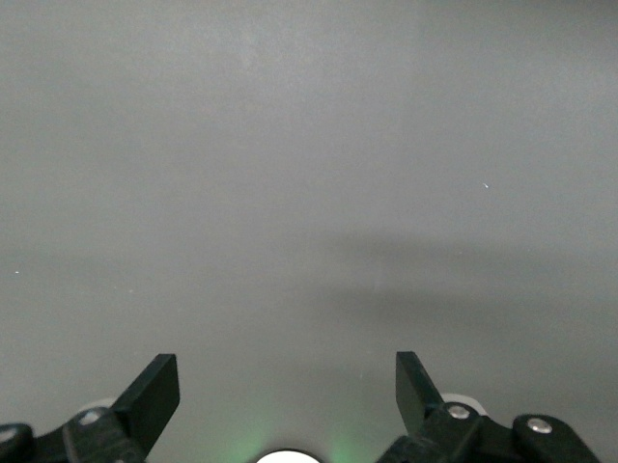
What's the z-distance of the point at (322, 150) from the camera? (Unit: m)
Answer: 0.508m, roughly.
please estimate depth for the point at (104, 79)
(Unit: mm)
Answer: About 503mm.
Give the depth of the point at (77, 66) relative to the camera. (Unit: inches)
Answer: Its depth is about 19.7in.
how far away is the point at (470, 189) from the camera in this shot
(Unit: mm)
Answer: The point at (470, 189) sits about 508mm away.
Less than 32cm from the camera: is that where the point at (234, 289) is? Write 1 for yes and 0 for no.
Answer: 0
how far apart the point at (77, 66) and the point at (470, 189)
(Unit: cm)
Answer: approx 55.8cm
